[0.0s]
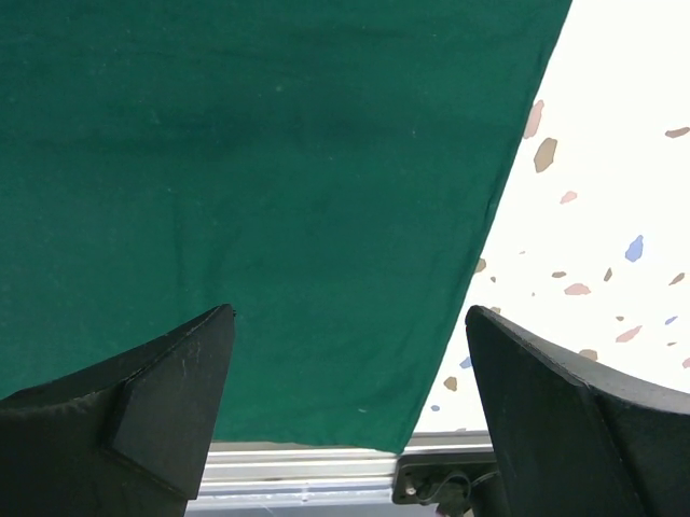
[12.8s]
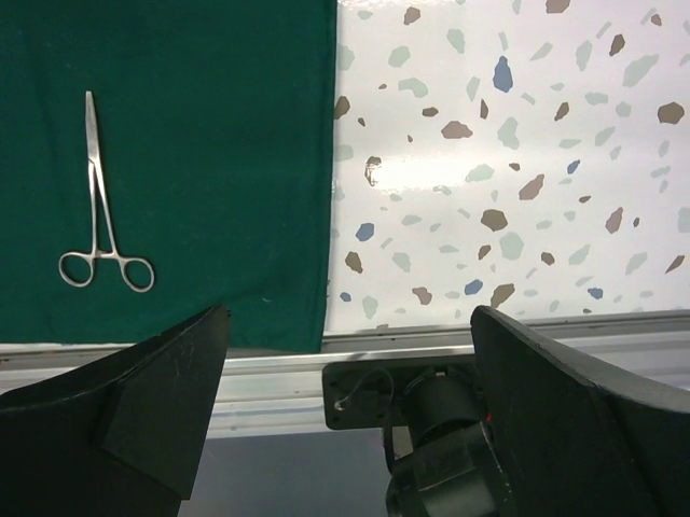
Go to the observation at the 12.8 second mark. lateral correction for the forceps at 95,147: Left.
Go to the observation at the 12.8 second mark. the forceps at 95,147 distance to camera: 0.28 metres.
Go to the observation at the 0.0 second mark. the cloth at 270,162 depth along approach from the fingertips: 0.10 metres.
